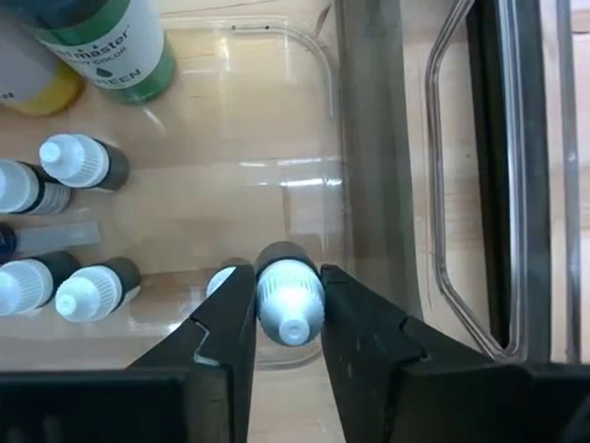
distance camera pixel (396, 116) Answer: Somewhere near 6.2 inches.
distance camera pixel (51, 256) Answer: Somewhere near 5.7 inches.
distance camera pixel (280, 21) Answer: Somewhere near 6.8 inches.
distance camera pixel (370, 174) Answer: Somewhere near 6.4 inches.
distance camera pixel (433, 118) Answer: Somewhere near 7.2 inches.
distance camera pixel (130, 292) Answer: Somewhere near 5.7 inches.
